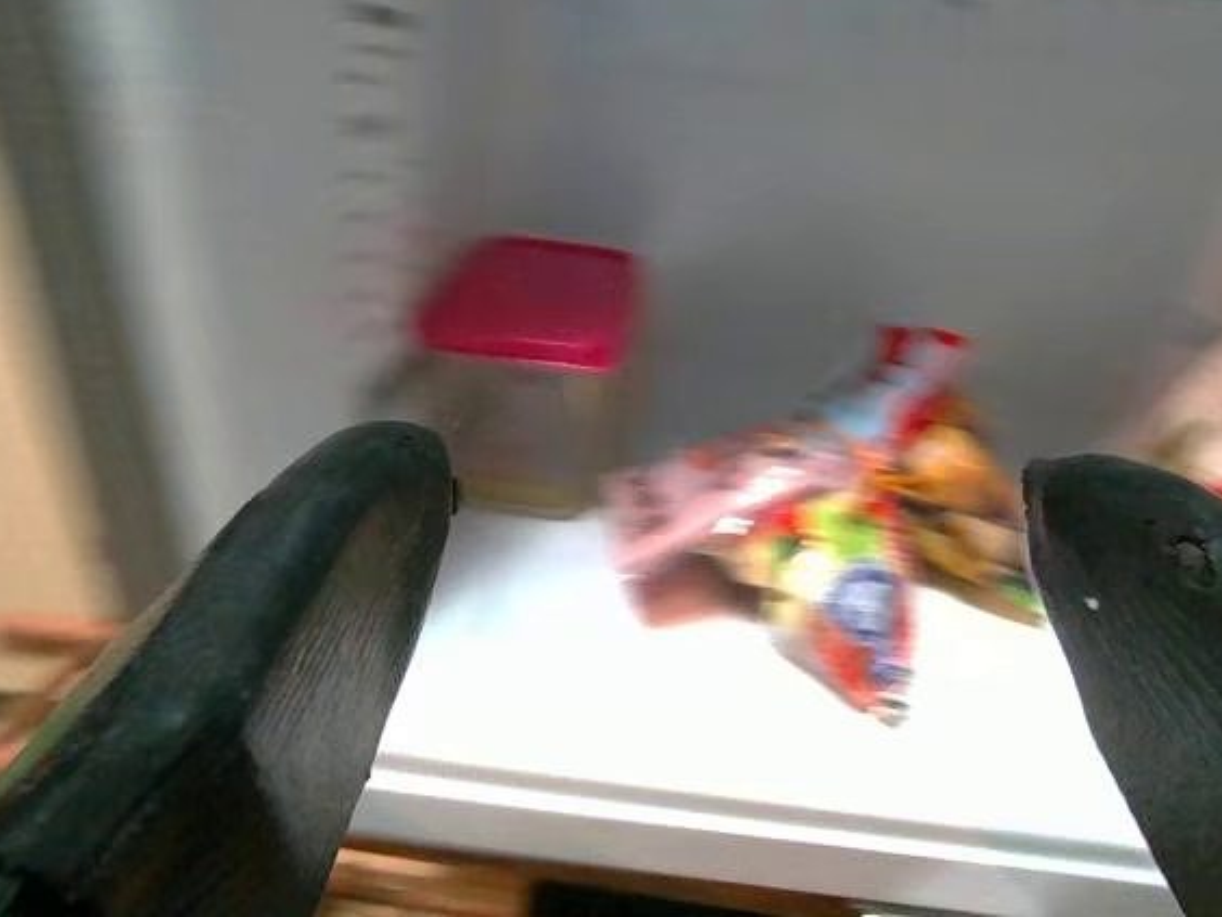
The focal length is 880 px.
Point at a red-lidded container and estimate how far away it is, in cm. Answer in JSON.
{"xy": [529, 326], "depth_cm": 27.7}
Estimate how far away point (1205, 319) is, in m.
0.334
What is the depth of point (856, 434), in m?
0.273
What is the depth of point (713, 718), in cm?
23.6
